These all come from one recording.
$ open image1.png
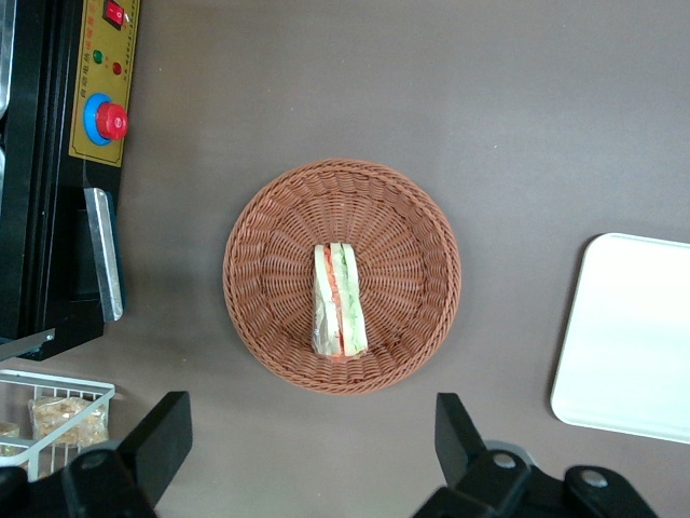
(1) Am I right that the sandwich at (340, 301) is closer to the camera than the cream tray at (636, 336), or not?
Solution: yes
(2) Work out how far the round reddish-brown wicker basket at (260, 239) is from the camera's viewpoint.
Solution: 54.7 centimeters
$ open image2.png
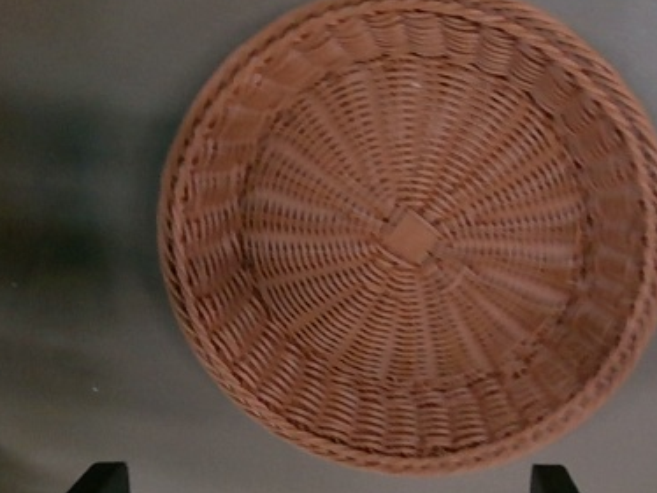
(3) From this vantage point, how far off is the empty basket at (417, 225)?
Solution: 42.4 centimeters
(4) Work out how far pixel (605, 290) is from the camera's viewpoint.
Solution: 39.7 centimeters
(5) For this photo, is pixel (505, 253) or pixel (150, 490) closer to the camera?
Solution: pixel (505, 253)
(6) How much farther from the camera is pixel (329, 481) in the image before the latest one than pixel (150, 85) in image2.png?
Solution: 17.3 centimeters
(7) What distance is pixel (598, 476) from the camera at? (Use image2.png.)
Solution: 47.0 centimeters
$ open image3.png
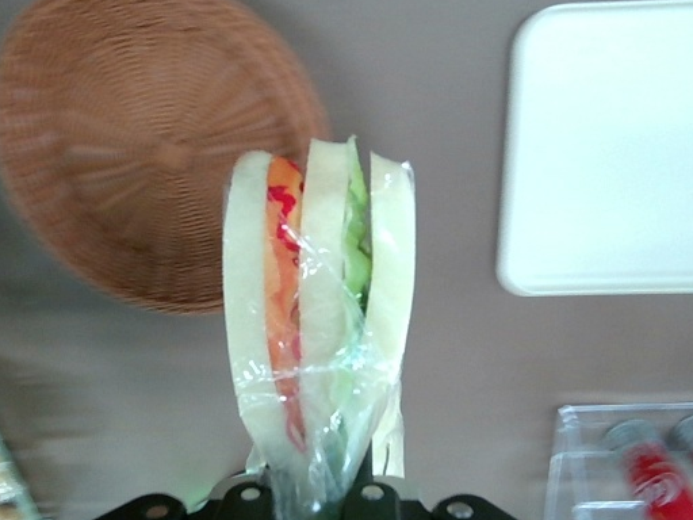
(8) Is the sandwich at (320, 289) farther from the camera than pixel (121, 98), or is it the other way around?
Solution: pixel (121, 98)
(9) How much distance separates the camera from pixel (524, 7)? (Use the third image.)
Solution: 43.1 centimeters
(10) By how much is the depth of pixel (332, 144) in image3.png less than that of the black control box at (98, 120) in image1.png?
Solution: 31.9 centimeters
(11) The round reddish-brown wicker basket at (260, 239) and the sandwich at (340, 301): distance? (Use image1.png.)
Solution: 14.6 centimeters
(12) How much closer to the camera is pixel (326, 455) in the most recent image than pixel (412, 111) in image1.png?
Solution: 41.7 centimeters
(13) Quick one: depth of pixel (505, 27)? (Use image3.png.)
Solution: 43.9 centimeters
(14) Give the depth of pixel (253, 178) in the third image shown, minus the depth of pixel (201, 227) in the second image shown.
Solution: -28.0 centimeters
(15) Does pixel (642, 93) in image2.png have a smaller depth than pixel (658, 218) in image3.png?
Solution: yes
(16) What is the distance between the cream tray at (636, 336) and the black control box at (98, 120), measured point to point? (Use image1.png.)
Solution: 72.1 centimeters
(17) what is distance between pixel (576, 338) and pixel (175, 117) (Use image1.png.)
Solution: 61.1 centimeters
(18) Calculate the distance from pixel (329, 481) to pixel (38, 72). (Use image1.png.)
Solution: 61.2 centimeters
